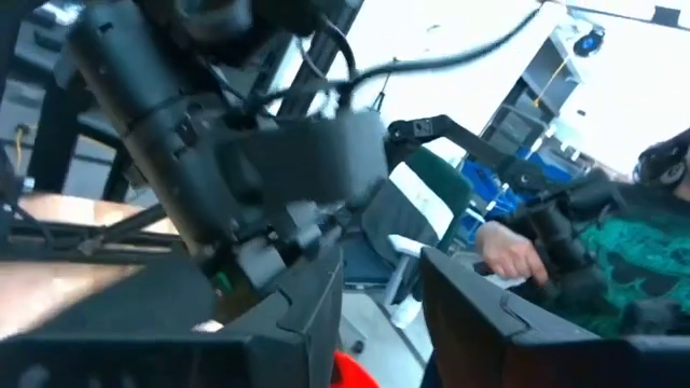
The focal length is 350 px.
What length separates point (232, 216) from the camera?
0.535 feet

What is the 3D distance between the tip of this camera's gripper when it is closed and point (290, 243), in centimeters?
7.8

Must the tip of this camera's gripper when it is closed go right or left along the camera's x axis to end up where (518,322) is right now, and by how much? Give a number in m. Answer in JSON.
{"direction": "right", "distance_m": 0.019}

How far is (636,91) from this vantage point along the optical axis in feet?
10.605

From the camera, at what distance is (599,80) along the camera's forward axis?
343.7 cm

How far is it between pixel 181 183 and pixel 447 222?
5.016 feet

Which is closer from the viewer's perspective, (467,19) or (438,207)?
(438,207)

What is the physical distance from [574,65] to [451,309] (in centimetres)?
434.1

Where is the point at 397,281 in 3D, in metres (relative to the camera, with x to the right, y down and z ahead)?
(0.230, 0.393, 1.640)

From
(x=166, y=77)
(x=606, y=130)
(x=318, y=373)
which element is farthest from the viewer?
(x=606, y=130)

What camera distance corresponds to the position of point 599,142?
11.095ft

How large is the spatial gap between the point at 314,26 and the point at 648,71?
4211 mm

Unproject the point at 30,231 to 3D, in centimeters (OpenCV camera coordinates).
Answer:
(-46.6, 4.8, 50.7)

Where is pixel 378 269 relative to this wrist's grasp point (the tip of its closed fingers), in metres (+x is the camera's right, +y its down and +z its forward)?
(0.145, 0.343, 1.654)

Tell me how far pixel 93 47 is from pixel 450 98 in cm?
318.7

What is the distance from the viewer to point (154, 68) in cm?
15.9

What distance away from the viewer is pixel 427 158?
1825mm

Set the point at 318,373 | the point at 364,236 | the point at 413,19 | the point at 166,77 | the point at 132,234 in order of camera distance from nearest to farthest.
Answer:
the point at 318,373, the point at 166,77, the point at 132,234, the point at 364,236, the point at 413,19

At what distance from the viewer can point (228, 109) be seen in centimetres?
17.2

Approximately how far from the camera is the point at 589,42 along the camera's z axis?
3.403m

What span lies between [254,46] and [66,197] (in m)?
0.641

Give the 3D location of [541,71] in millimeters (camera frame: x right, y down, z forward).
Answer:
(1969, -1288, 3520)

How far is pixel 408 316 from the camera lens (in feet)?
5.887

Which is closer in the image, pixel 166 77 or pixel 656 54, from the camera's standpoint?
pixel 166 77

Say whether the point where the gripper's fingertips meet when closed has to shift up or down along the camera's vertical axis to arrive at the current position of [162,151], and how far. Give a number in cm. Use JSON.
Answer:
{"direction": "up", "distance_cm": 4.0}

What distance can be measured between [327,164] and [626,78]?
13.960 feet

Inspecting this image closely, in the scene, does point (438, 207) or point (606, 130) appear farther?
point (606, 130)
